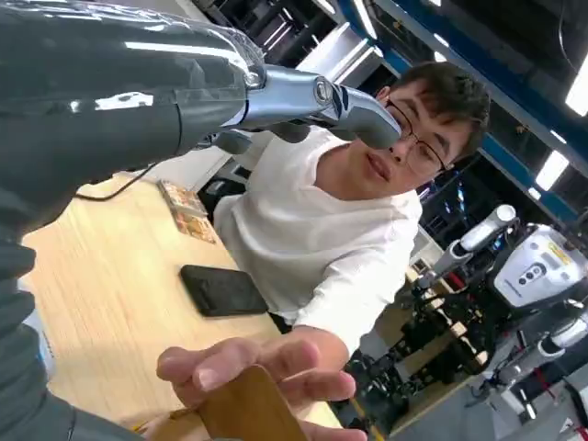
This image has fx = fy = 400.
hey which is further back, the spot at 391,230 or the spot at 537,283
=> the spot at 537,283
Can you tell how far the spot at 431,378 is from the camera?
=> 207.8 centimeters
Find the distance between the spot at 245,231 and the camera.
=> 74.1 centimeters
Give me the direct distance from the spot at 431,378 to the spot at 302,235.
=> 175.1 centimeters
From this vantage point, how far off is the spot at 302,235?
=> 68.9 centimeters
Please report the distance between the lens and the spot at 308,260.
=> 68.8 centimeters
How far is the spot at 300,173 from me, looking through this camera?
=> 68.8 centimeters
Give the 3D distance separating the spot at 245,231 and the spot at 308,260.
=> 13.4 centimeters
